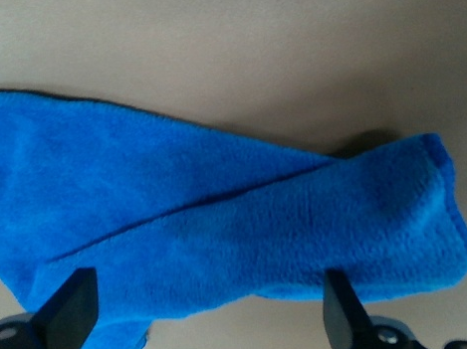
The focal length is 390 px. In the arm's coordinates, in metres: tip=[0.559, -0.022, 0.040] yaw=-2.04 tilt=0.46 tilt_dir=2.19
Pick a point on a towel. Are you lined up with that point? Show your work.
Towel: pixel (193, 219)
Spot straight below the gripper: (221, 257)
Offset right in the picture ~ -0.018 m
Offset up in the picture ~ 0.005 m
Picture right, in the arm's axes = (cos(yaw), sin(yaw)) = (cos(-2.04), sin(-2.04)) = (-0.452, -0.892)
Picture up, in the arm's axes = (-sin(yaw), cos(yaw)) = (0.892, -0.452)
Move = offset right * picture right + offset up * picture up = -0.018 * (-0.452, -0.892) + 0.005 * (0.892, -0.452) = (0.013, 0.014) m
Target = tip + move = (0.559, -0.022) + (0.013, 0.014) = (0.572, -0.008) m
Length of the move = sqrt(0.013**2 + 0.014**2) = 0.019 m
Lined up (within 0.02 m)? 0.019 < 0.02, so yes
